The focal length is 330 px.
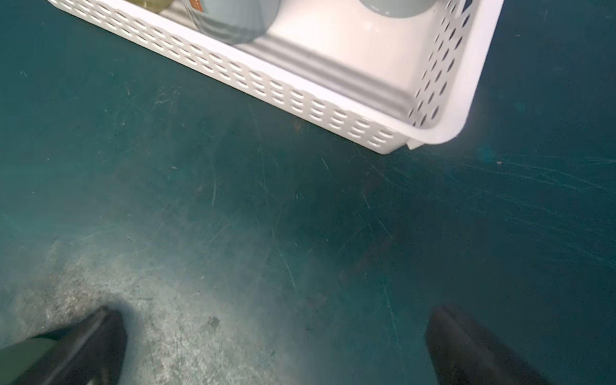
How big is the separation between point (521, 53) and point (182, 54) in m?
0.28

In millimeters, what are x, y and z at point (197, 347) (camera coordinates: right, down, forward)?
(-79, 99, 238)

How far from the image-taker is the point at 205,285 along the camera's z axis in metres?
0.24

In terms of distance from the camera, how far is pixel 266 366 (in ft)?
0.79

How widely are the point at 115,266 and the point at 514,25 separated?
36.9cm

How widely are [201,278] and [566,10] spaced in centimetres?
36.4

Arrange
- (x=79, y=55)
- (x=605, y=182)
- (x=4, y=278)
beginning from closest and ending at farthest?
(x=4, y=278) → (x=79, y=55) → (x=605, y=182)

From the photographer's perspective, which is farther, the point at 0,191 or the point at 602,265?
the point at 602,265

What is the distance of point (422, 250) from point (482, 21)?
0.15 metres

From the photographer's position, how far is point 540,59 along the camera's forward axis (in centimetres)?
28.5

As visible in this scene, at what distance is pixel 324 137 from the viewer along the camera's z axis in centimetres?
26.3

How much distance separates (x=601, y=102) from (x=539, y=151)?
0.217 feet

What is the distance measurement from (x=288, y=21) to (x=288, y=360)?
245mm

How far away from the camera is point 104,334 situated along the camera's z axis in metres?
0.09

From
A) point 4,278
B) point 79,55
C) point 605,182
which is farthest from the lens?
point 605,182

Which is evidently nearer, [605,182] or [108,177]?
[108,177]

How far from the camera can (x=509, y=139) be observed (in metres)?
0.28

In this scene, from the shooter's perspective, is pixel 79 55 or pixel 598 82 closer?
pixel 79 55

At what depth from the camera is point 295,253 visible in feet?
0.82

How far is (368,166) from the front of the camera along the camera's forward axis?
0.863 ft

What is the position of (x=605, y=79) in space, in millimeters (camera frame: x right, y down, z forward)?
(238, -87, 288)

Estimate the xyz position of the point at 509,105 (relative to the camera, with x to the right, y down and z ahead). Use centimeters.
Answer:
(15.9, -6.7, 27.8)

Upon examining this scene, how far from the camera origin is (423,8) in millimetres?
272
